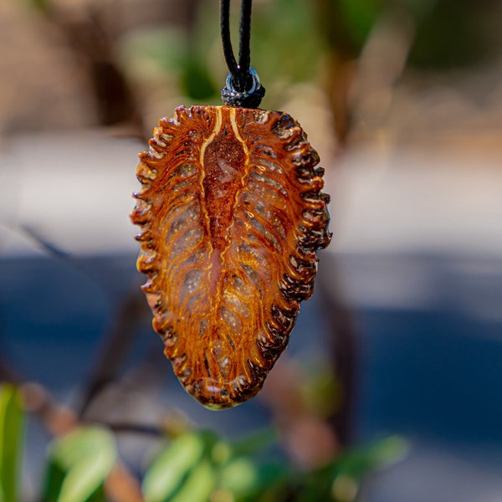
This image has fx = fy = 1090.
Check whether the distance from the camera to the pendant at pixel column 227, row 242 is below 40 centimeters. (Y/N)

Y

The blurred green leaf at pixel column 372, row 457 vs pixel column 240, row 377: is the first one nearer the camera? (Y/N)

N

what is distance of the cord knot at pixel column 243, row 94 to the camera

18.9 centimeters

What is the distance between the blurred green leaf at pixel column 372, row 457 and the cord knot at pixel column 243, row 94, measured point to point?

9.8 centimeters

